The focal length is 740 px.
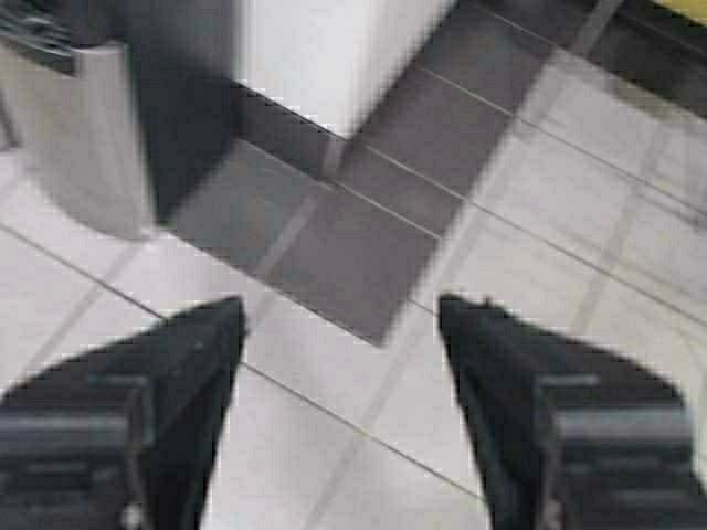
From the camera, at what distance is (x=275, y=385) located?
134.3 centimetres

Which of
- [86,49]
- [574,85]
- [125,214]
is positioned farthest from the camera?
[574,85]

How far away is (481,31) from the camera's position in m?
1.802

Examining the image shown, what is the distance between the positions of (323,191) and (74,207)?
1.585ft

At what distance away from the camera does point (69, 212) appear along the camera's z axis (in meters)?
1.396

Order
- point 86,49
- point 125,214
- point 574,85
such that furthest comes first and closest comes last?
point 574,85 > point 125,214 > point 86,49

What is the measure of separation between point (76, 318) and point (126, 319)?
0.287ft

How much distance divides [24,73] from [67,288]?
0.443 meters

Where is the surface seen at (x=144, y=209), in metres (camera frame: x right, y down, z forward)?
(-0.384, -0.139, 1.352)

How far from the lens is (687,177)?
5.572 feet

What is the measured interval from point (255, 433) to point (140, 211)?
17.85 inches

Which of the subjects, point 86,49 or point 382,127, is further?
point 382,127

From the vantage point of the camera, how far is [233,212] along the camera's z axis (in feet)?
4.866

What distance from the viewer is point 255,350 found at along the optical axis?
1364 millimetres

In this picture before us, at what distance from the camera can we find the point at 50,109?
1116mm

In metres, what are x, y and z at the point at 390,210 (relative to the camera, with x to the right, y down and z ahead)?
(0.074, -0.156, 1.539)

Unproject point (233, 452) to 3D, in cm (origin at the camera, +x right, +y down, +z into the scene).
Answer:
(-20.9, 28.9, 128.1)

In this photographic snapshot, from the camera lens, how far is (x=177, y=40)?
43.77 inches

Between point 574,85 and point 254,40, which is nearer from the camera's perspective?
point 254,40

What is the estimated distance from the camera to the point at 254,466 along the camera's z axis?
1.275 m

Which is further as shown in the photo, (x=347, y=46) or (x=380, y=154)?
(x=380, y=154)

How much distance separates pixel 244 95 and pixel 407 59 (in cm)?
46.6

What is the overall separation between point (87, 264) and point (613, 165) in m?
1.152
